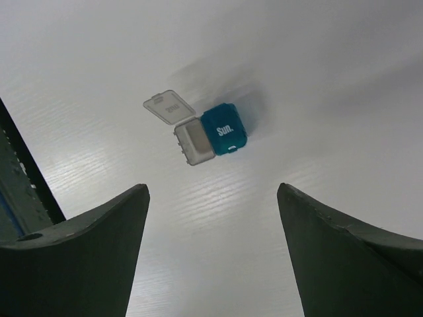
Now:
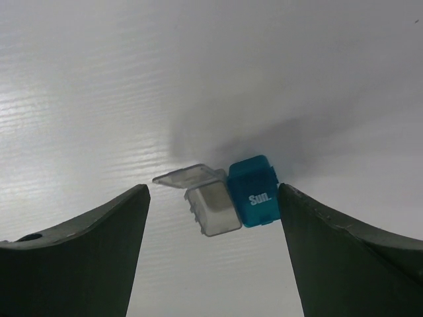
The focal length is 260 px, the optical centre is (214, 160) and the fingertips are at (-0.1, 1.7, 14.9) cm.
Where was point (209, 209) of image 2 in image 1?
[195, 149]
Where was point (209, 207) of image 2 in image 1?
[196, 148]
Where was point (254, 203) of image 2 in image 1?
[221, 134]
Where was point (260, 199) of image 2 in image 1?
[225, 131]
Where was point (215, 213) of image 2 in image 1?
[200, 154]
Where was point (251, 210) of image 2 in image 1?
[220, 141]
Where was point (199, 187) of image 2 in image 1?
[184, 125]
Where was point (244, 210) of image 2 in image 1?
[215, 142]
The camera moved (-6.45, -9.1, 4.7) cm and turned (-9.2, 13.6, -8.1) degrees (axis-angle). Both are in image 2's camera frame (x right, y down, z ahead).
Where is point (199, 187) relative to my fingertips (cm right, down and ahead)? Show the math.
Match in image 1: (184, 125)
Lens distortion: small
With the camera's turn undone = (184, 125) rotated by (9.2, -13.6, 8.1) degrees = (125, 69)
Disparity in y = 69 - 187 = -118 px
Pixels from centre = 69 - 160 = -91 px
Depth = (focal length · move down - pixels from centre · move ahead) / disparity = (260 · (-9.1) - (-91) · 4.7) / (-118) = (-2366 - (-427.7)) / (-118) = -1938.3 / (-118) = 16.4 cm
Right of the camera = (x - centre x) · depth / focal length = (199 - 214) · 16.4 / 260 = -0.9 cm
Down from the camera = (y - centre y) · depth / focal length = (187 - 160) · 16.4 / 260 = 1.7 cm
From the fingertips = (right, down, depth) - fingertips = (-0.9, 1.7, 16.4) - (-0.1, 1.7, 14.9) = (-0.8, 0.0, 1.5) cm
Would the fingertips close on that exact spot? maybe
